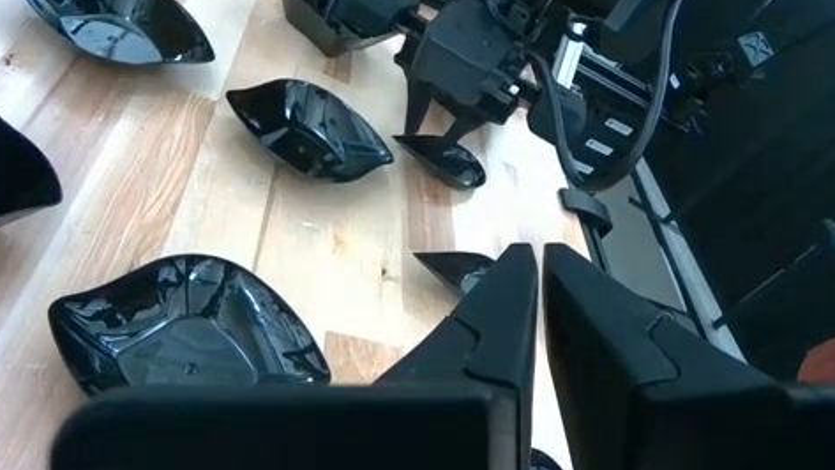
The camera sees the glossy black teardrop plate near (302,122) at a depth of 362 mm.
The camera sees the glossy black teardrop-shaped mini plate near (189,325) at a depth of 246 mm.
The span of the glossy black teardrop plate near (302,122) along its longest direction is 85 mm.
